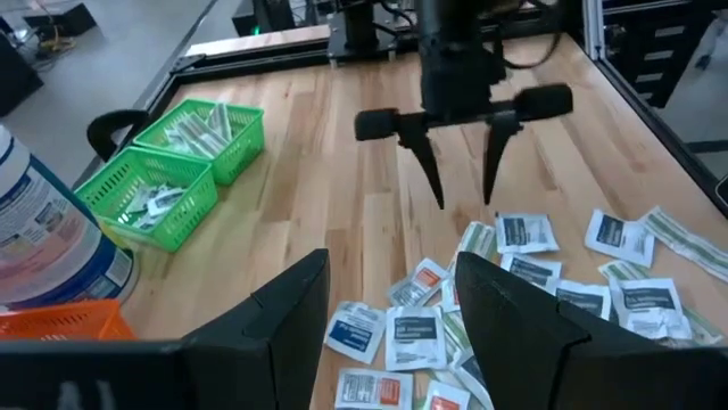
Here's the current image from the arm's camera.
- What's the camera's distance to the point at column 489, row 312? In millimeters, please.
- I'd estimate 85 millimeters.
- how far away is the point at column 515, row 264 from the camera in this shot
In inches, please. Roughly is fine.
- It's 14 inches away.
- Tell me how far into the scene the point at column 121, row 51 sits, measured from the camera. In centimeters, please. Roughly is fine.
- Its depth is about 330 centimeters.
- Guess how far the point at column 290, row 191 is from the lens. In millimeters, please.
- That's 472 millimeters.
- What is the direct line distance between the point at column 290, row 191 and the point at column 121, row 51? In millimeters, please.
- Just about 3796 millimeters.
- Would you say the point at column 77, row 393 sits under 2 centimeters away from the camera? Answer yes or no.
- no
